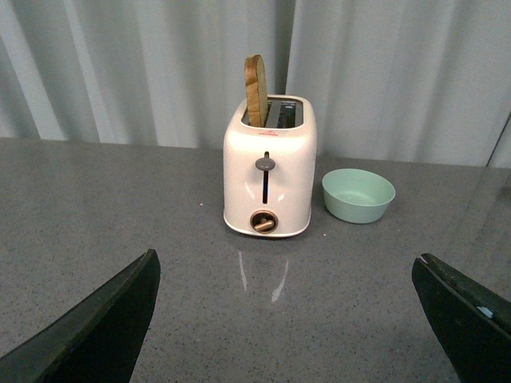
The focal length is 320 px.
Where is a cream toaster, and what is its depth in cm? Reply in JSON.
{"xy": [268, 159], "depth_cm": 38.6}
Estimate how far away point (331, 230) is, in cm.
50.2
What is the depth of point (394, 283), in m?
0.409
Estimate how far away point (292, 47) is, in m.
0.601
